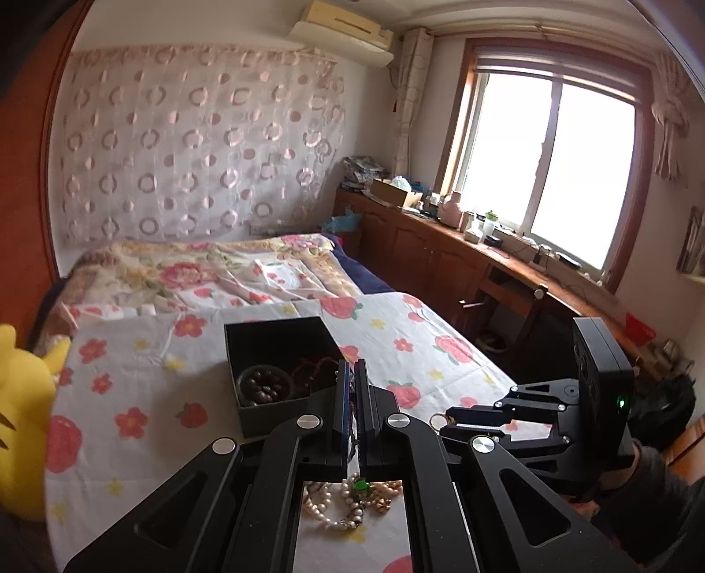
Report the depth value at pixel (x=191, y=169).
5.0 feet
Distance of pixel (x=342, y=259) from the lens?
4.6 feet
Tell me the distance from the camera to pixel (x=130, y=386).
0.8 feet
More than 10 feet between the camera and pixel (x=283, y=171)? Write 1 for yes and 0 for no.
0
I want the one farther from the camera, pixel (x=324, y=236) or pixel (x=399, y=162).
Pixel (x=399, y=162)
